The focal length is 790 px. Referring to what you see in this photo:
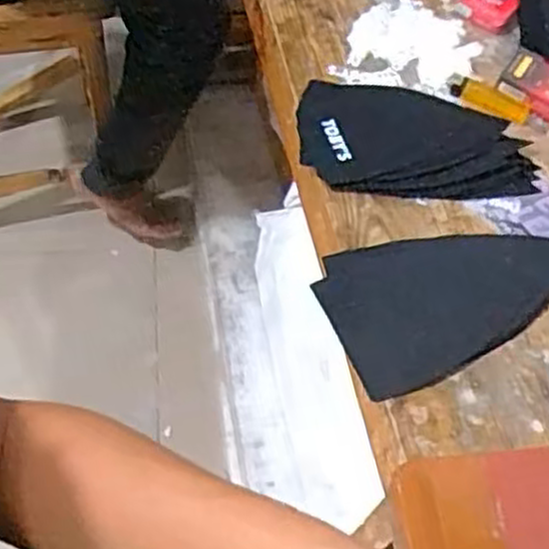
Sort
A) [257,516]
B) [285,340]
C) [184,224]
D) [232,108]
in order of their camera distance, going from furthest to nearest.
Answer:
[232,108] > [184,224] > [285,340] > [257,516]

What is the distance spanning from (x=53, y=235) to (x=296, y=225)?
1.553ft

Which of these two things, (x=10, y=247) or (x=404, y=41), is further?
(x=10, y=247)

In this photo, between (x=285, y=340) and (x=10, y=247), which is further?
(x=10, y=247)

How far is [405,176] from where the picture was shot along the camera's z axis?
704mm

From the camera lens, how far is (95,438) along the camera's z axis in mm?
407

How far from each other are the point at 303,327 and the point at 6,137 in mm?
806

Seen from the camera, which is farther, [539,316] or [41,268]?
[41,268]

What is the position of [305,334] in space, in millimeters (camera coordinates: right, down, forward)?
(48, 93, 1260)

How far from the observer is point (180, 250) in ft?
4.809

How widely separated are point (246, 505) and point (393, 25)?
581 mm

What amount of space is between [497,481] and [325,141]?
0.357 meters

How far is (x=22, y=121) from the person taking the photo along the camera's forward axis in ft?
5.297

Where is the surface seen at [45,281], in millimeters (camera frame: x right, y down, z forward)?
(-431, 14, 1468)

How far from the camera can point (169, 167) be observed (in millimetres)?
1658

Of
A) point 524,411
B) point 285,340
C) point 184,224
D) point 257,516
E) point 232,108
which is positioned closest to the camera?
point 257,516

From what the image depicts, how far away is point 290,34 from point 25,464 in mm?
531

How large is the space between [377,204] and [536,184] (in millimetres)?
149

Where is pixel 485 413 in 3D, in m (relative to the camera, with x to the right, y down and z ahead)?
(0.155, 0.101, 0.605)

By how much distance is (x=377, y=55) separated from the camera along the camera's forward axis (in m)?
0.784

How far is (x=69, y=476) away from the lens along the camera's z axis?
401 mm

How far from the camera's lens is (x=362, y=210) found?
0.688m

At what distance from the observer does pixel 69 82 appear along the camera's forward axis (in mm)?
1574
